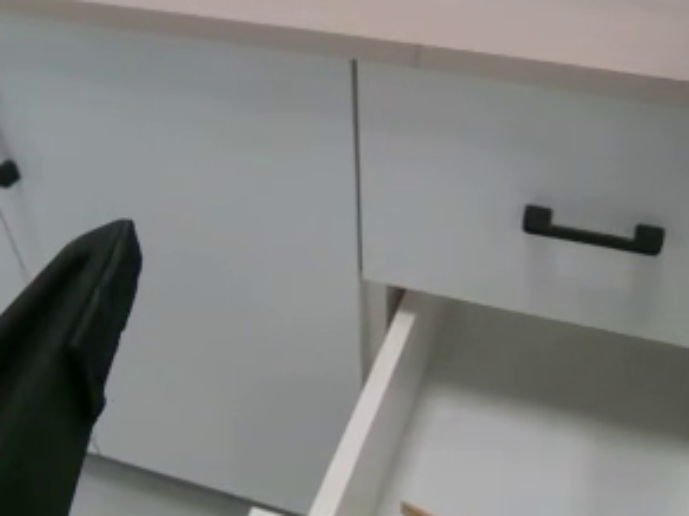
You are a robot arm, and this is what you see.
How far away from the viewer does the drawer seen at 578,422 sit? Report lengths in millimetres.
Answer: 771 millimetres.
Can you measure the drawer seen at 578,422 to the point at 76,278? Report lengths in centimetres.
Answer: 73.0 centimetres.
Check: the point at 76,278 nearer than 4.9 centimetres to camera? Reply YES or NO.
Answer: NO.
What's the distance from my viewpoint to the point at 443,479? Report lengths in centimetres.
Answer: 73.0 centimetres.
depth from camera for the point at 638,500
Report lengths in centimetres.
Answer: 70.5 centimetres.
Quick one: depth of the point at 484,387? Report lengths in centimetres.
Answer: 80.6 centimetres.
